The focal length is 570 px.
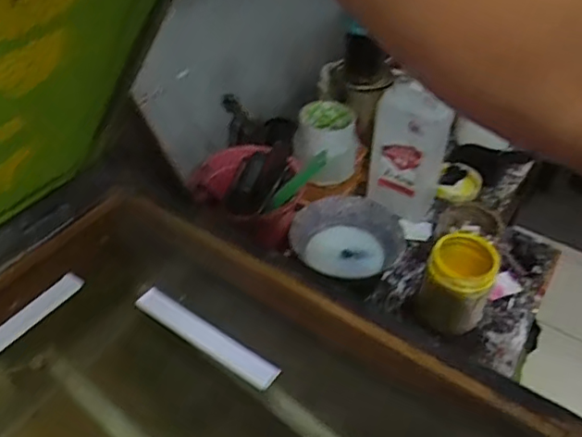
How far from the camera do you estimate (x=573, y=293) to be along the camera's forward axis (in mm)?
1633

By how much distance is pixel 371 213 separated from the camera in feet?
2.708

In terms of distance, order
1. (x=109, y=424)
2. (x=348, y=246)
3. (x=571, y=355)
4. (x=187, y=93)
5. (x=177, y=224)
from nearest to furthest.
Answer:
(x=109, y=424) → (x=177, y=224) → (x=348, y=246) → (x=187, y=93) → (x=571, y=355)

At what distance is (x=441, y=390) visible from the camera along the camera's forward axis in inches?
21.76

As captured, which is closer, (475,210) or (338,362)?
(338,362)

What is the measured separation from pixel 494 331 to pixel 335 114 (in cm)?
38.8

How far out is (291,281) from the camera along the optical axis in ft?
1.986

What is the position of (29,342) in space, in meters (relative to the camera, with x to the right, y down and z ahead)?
(-0.290, 0.137, 0.635)

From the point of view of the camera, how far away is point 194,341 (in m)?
0.550

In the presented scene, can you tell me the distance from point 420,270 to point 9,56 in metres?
0.608

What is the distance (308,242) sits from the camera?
2.619 ft

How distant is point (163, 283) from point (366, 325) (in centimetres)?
30.5

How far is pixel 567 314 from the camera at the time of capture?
1.605 metres

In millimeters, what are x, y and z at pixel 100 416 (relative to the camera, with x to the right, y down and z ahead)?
(-196, 203, 588)

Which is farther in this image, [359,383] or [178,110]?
[178,110]

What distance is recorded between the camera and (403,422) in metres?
0.613

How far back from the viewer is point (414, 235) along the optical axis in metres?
0.897

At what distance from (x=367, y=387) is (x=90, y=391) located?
0.296 m

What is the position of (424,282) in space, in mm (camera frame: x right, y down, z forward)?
(186, 89, 789)

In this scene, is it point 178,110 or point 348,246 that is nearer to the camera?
point 348,246

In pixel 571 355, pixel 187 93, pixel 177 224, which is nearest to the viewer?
pixel 177 224

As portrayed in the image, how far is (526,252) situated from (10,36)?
72.6 centimetres

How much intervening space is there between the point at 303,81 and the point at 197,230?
0.504 m
